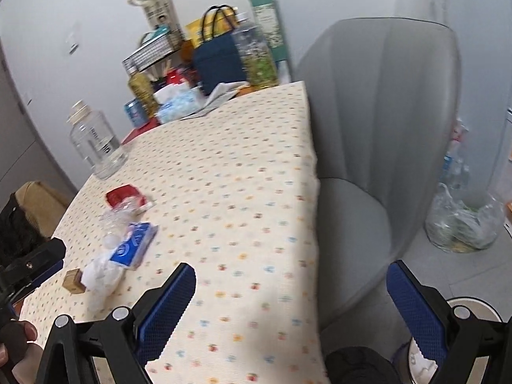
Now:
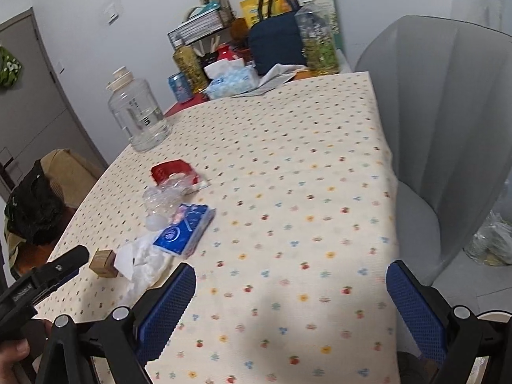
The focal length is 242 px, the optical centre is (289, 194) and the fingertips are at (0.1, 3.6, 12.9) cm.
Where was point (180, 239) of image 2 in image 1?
[129, 253]
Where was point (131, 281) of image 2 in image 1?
[94, 293]
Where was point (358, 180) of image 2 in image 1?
[274, 187]
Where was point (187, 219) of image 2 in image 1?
[134, 235]
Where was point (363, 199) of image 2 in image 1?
[276, 204]
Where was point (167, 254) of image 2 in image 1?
[121, 267]
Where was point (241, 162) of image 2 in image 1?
[180, 182]
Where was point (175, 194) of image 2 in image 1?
[125, 215]
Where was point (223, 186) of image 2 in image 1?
[165, 205]
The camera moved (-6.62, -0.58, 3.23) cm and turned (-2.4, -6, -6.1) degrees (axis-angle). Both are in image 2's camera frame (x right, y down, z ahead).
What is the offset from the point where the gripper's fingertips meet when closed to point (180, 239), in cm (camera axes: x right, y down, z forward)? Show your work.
In image 1: (129, 253)
Lens distortion: too large to triangulate
Estimated depth ≈ 25.3 cm
Right of the camera ≈ -12.4 cm
Down from the camera ≈ 5.2 cm
From the fingertips = (right, down, depth) − fingertips = (-12.4, 5.2, 25.3) − (0.1, 3.6, 12.9) = (-12.5, 1.6, 12.4) cm
Between the fingers? no
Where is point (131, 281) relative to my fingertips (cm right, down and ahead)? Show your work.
In image 1: (94, 293)
Lens distortion: too large to triangulate
Estimated depth ≈ 24.0 cm
Right of the camera ≈ -19.7 cm
Down from the camera ≈ 10.9 cm
From the fingertips = (right, down, depth) − fingertips = (-19.7, 10.9, 24.0) − (0.1, 3.6, 12.9) = (-19.8, 7.3, 11.1) cm
Between the fingers? no
